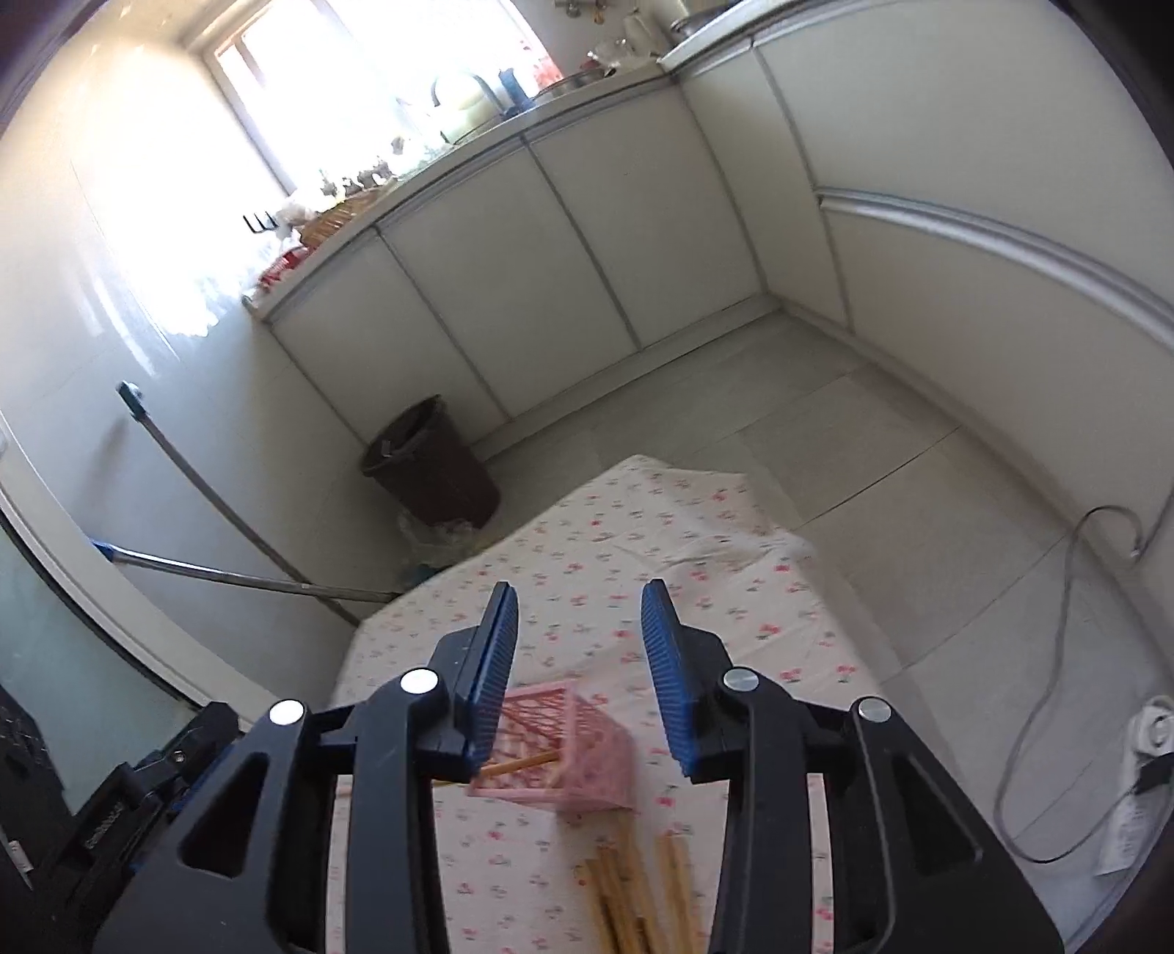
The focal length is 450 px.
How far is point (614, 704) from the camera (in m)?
0.34
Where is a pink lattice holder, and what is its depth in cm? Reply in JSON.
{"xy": [548, 717], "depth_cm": 27.6}
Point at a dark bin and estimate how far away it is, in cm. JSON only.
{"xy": [417, 459], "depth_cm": 93.7}
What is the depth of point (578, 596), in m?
0.44
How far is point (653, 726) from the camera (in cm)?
31.3
